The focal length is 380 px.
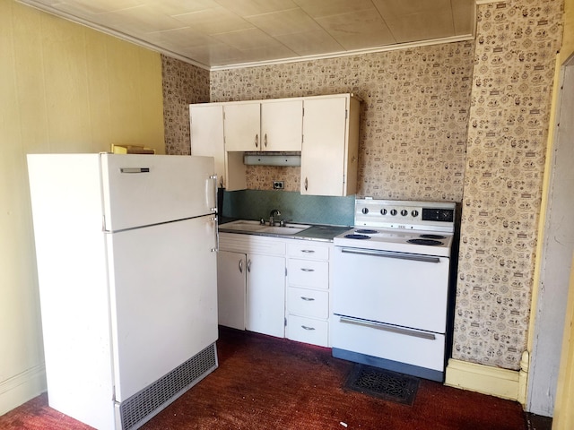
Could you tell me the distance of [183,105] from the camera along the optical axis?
337 centimetres

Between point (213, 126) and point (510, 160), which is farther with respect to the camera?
point (213, 126)

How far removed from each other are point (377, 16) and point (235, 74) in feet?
5.23

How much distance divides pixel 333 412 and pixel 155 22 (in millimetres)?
2628

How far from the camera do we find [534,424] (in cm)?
211

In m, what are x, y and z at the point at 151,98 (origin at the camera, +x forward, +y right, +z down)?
(3.01, -1.06, -0.91)

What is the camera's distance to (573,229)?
202 centimetres

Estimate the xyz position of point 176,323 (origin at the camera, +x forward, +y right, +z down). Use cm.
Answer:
(230, -66, 65)

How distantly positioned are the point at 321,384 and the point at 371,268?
82 centimetres

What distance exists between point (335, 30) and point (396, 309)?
1.91 metres

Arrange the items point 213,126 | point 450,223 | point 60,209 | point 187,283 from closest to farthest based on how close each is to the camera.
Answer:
point 60,209 < point 187,283 < point 450,223 < point 213,126

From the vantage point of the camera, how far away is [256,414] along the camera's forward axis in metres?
2.19

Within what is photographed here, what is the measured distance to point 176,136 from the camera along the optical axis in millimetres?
3328

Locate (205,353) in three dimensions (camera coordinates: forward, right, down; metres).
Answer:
(2.60, -0.55, 0.94)

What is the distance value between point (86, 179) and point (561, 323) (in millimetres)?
2586

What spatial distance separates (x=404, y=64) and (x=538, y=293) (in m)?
1.86

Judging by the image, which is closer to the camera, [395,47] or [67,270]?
[67,270]

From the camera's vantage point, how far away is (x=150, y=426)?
2.08 m

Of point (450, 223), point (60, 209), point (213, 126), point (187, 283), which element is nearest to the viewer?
point (60, 209)

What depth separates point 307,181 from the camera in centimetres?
307

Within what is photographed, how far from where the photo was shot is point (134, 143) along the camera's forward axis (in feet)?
9.48

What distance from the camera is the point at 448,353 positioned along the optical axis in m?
2.61

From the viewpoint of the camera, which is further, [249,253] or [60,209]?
[249,253]
